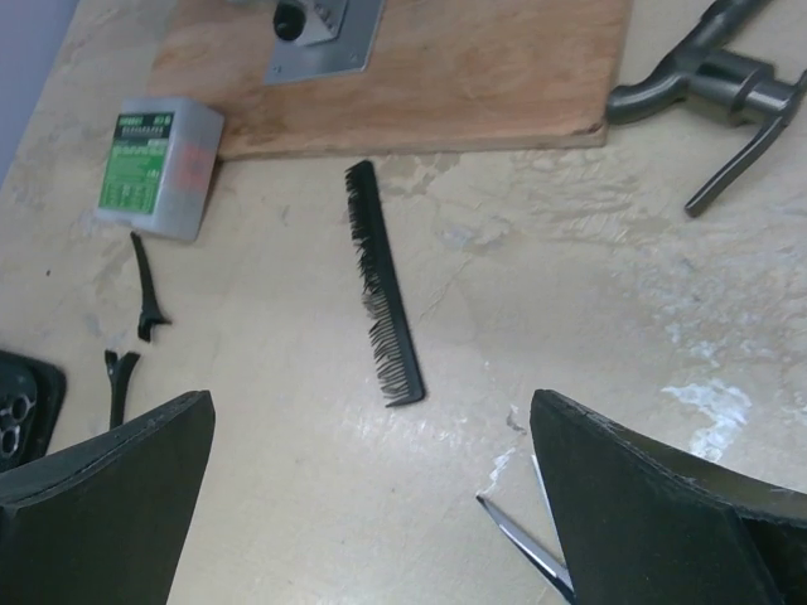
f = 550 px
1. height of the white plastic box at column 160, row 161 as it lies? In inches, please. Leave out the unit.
2.3
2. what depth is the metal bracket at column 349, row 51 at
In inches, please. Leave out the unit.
15.7
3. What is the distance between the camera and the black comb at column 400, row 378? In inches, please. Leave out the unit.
12.5
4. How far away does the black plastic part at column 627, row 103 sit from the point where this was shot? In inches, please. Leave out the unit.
11.1
